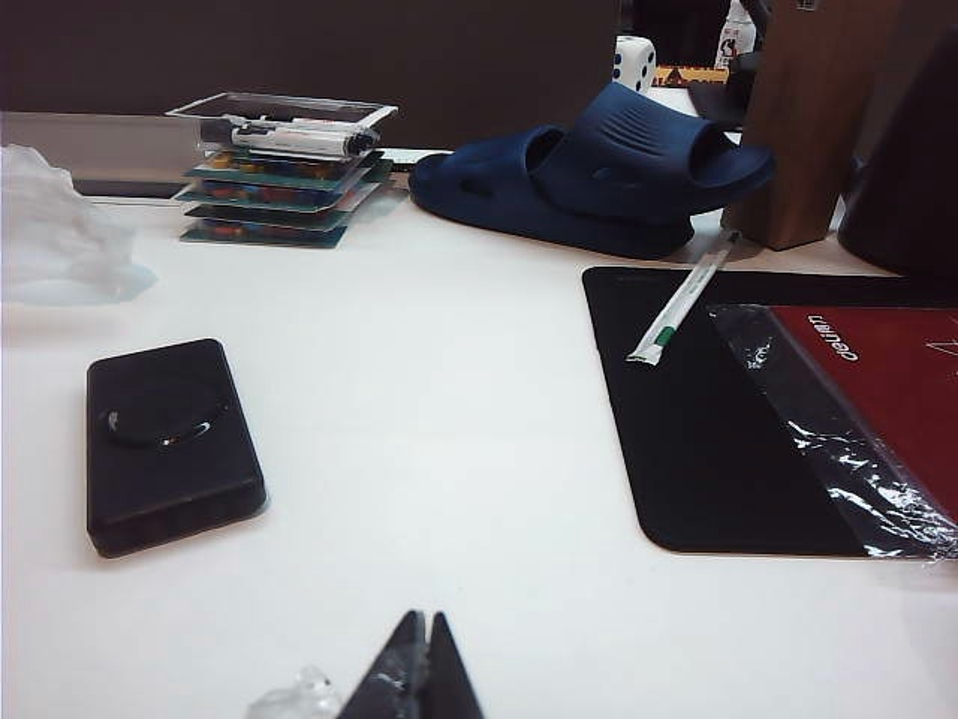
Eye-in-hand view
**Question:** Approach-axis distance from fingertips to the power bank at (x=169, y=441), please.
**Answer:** 184mm

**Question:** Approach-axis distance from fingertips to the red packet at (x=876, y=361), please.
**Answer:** 298mm

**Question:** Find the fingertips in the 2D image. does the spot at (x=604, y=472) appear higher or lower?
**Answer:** higher

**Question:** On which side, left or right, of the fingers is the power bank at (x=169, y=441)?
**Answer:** left

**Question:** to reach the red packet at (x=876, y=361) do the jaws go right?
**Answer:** yep

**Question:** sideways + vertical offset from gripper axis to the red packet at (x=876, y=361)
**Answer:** right by 240mm and down by 139mm

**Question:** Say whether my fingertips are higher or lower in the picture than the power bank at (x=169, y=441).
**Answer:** lower

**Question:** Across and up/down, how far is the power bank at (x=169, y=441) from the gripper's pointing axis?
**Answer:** left by 141mm and down by 116mm

